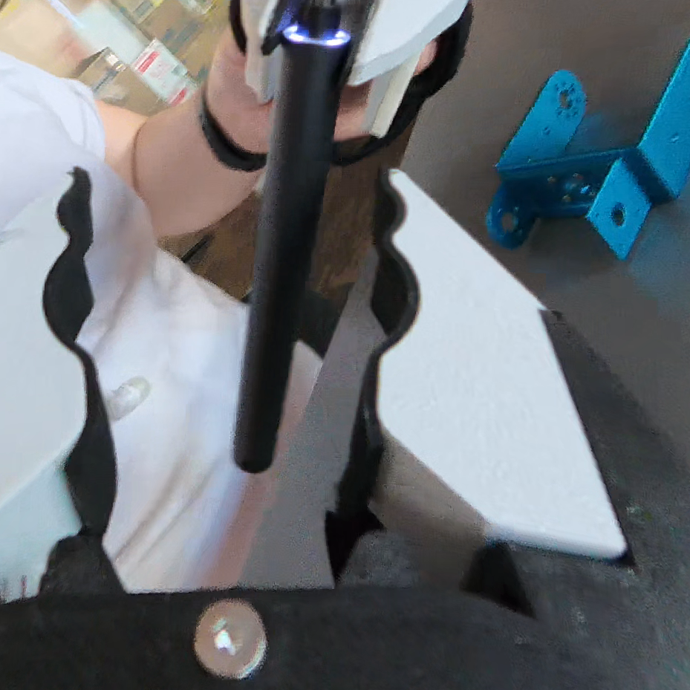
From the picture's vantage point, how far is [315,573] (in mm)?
216

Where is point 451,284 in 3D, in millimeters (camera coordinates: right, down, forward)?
(16, -11, 100)

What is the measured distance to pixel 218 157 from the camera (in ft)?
1.07

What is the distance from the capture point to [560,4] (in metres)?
0.34

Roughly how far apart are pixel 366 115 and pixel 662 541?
15.3 centimetres

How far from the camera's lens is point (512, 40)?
0.36 m

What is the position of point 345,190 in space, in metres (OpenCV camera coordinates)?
(-0.008, -0.477, 1.742)

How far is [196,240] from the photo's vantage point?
2975 millimetres

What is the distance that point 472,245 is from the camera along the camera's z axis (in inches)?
4.27

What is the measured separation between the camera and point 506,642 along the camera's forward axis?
0.194 ft

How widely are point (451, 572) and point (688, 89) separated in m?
0.20

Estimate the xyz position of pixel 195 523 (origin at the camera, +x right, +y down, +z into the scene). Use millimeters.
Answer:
(-72, 77, 291)

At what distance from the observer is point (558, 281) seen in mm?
224

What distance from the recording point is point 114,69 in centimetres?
261.5
